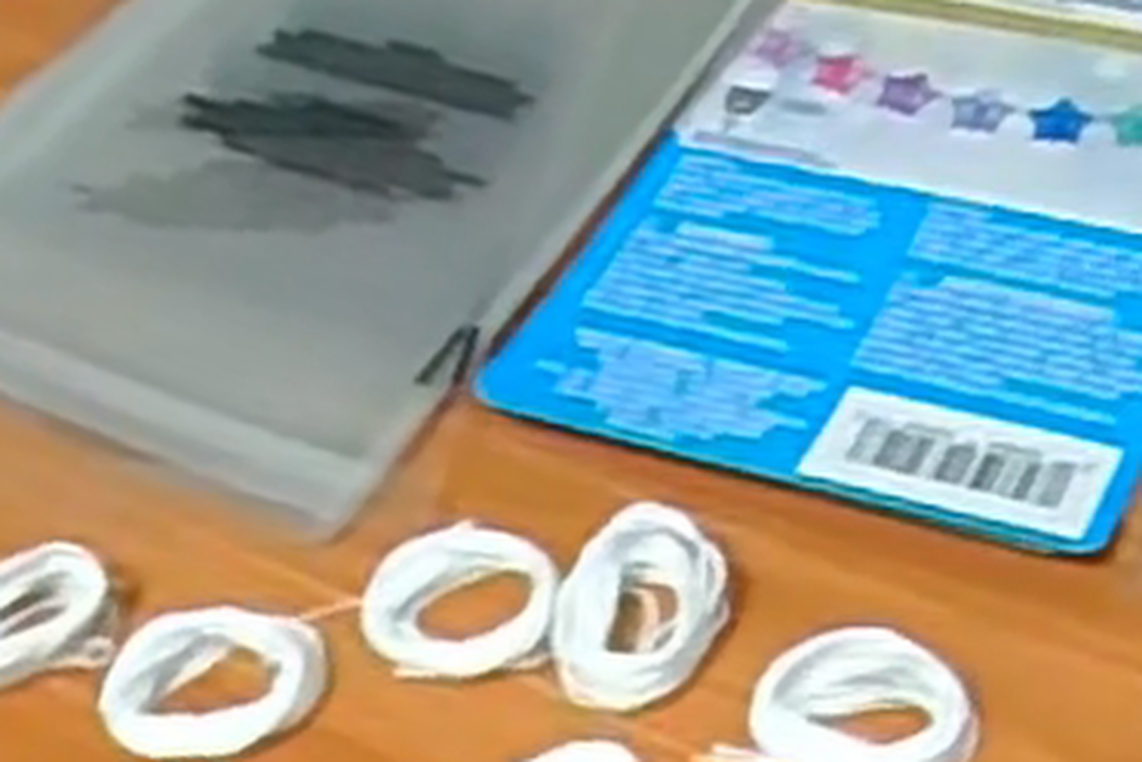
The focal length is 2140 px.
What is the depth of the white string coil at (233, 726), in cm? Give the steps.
Edge pixels: (97, 697), (330, 668)
True span ≈ 3.8 cm
Apparent span = √((330 - 97)² + (697 - 668)²) = 235 px
Distance from the camera = focal length × true span / apparent span = 2140 × 3.8 / 235 = 34.6 cm
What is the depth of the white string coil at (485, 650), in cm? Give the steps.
Edge pixels: (358, 601), (554, 601)
True span ≈ 3.2 cm
Apparent span = 554 - 358 = 196 px
Distance from the camera = focal length × true span / apparent span = 2140 × 3.2 / 196 = 34.9 cm
